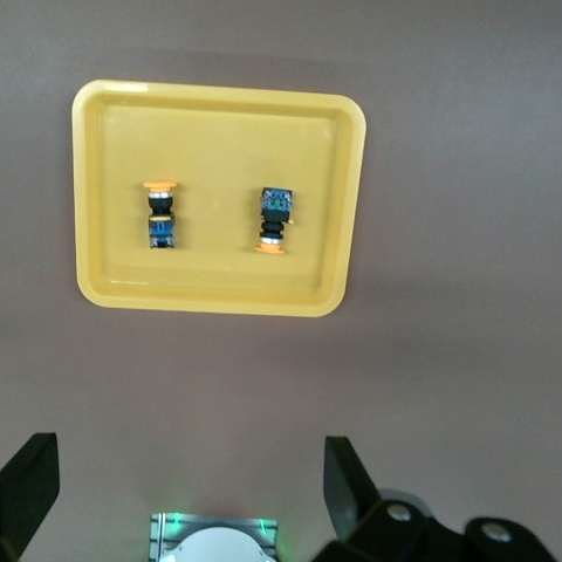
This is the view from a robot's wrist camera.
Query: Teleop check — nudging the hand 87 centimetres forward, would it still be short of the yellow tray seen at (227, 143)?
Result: No
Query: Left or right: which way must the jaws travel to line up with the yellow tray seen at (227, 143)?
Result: My answer: right.
